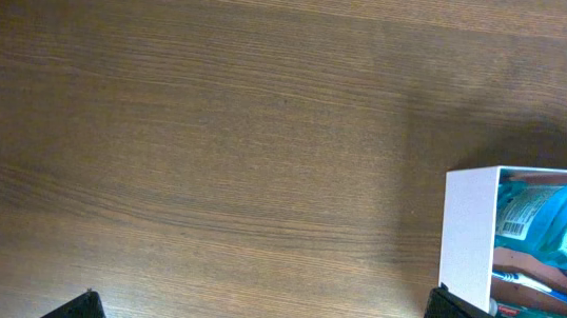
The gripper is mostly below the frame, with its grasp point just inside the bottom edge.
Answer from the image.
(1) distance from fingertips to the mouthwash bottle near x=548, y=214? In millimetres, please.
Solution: About 289 mm from the mouthwash bottle near x=548, y=214.
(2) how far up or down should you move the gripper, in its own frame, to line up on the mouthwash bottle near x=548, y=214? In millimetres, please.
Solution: It's 67 mm down.
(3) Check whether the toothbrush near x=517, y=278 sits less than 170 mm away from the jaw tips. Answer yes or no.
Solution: No
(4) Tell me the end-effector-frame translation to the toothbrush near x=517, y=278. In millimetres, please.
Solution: You'd move 275 mm right, 181 mm down and 222 mm forward.
